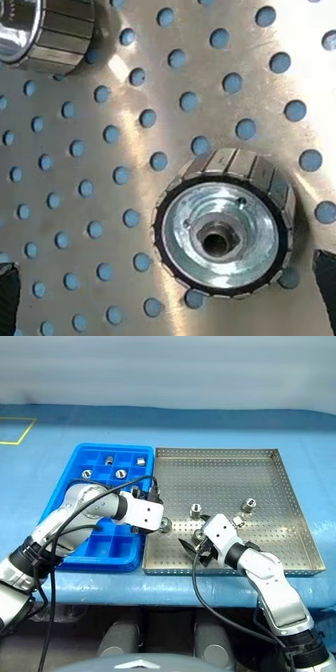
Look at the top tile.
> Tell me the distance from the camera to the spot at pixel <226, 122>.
16.9cm
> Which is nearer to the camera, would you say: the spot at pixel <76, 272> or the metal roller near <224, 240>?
the metal roller near <224, 240>
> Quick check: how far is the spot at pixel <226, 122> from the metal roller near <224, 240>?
4.4cm
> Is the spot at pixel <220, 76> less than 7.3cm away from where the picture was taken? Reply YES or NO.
NO
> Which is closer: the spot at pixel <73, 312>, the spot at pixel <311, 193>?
the spot at pixel <311, 193>
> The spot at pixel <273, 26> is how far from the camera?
16.4cm
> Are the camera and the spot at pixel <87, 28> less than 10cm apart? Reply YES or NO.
NO
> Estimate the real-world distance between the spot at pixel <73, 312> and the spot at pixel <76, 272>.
1.5cm
